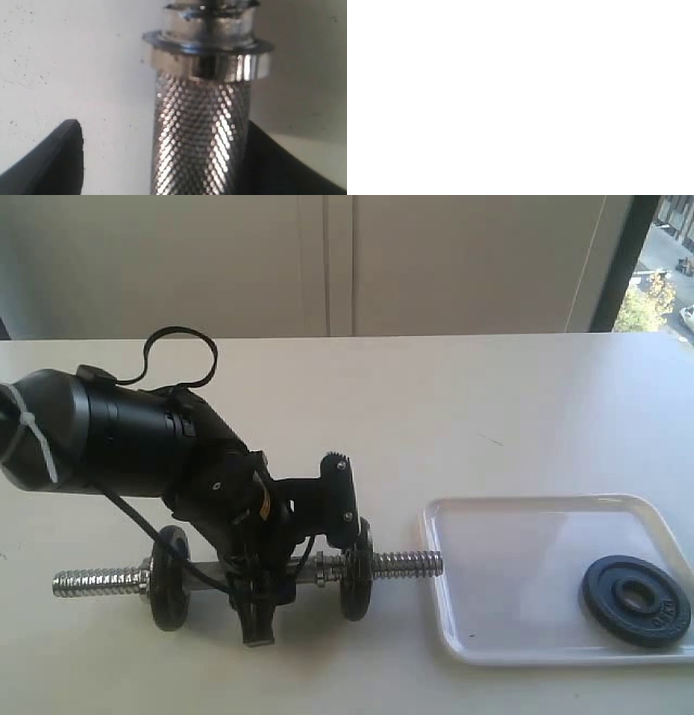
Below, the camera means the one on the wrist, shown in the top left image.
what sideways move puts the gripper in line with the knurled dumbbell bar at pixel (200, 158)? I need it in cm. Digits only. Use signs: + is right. 1.1
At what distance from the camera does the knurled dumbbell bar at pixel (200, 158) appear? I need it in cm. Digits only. 8.5
